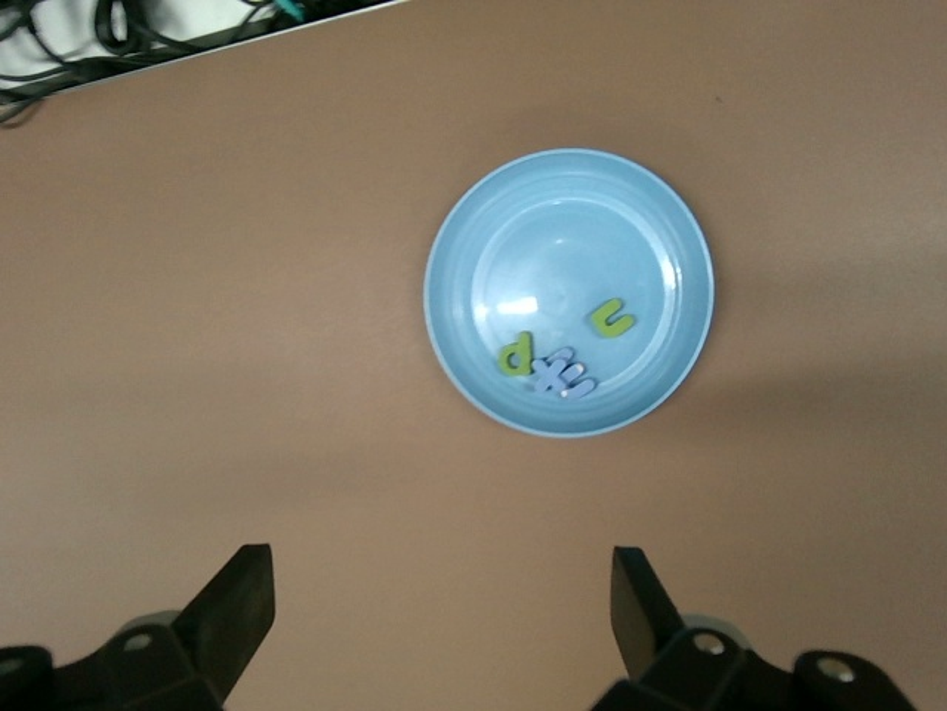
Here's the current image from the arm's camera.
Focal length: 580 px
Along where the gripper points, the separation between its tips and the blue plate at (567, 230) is 10.4 inches.
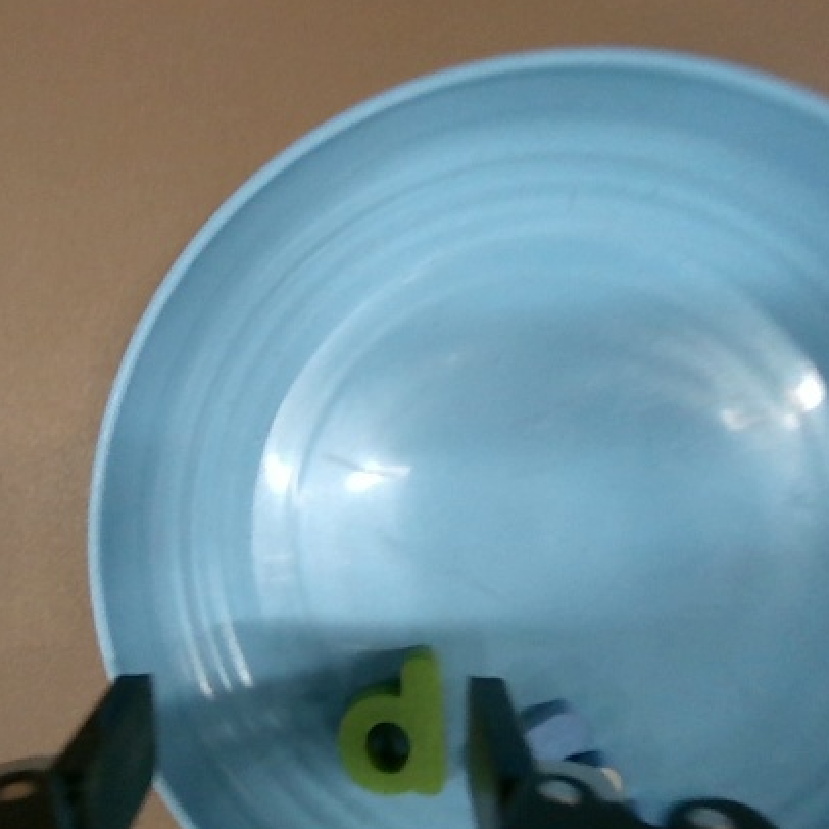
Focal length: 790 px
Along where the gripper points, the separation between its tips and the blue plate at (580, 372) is 0.8 inches.
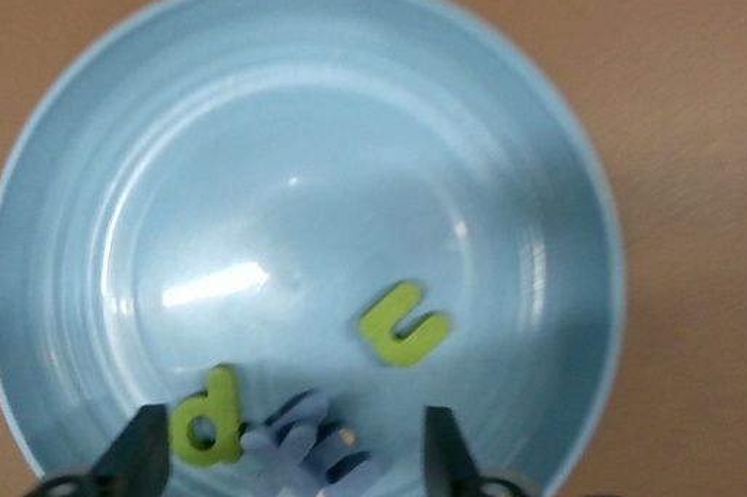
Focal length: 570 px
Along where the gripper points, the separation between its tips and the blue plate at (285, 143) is 1.6 inches.
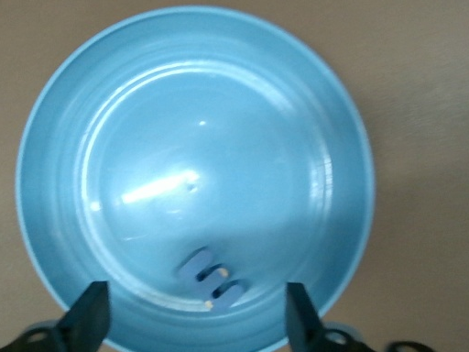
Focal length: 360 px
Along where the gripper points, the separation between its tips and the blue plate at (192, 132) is 2.3 inches.
